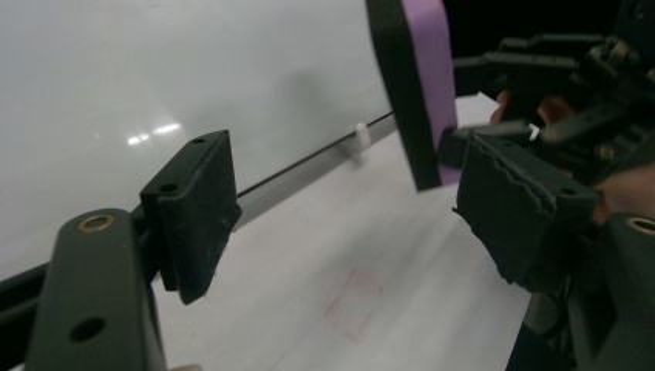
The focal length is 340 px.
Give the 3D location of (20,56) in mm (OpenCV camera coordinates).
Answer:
(-124, -52, 135)

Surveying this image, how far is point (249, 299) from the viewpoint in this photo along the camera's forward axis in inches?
8.03

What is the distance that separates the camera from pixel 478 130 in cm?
15.7

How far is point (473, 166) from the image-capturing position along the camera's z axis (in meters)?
0.10

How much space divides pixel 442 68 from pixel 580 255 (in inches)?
3.79

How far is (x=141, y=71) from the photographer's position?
0.17m

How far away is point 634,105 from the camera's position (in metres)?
0.16

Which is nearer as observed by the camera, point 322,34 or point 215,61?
point 215,61

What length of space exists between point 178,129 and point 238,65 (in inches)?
2.23

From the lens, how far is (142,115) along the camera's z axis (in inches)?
6.75

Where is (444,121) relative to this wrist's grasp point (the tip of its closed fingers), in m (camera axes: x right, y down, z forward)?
(0.051, -0.026, 0.052)

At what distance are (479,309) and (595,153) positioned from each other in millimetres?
146

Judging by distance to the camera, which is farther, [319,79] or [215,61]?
[319,79]

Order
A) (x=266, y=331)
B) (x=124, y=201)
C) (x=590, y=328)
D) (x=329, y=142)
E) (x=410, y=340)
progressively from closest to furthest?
(x=590, y=328), (x=124, y=201), (x=266, y=331), (x=410, y=340), (x=329, y=142)

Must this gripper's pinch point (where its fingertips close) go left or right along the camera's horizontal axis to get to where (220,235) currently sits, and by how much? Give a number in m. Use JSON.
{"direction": "left", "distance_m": 0.034}

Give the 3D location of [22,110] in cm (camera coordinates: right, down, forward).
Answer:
(-12.6, -3.1, 13.7)

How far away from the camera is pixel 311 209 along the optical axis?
264mm

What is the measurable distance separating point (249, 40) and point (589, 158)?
198 mm

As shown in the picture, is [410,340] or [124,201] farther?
[410,340]

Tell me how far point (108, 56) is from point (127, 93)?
0.058ft

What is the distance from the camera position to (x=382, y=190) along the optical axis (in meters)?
0.30

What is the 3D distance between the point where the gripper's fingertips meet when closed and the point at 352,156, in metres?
0.21

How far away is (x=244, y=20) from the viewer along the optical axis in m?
0.21

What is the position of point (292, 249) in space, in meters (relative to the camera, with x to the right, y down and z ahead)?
(-0.025, 0.045, 0.235)

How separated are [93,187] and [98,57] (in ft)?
0.20

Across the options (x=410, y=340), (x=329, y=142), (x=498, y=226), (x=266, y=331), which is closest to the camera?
(x=498, y=226)

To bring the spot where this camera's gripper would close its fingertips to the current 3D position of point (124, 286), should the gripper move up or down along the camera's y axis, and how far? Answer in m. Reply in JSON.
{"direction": "down", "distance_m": 0.022}
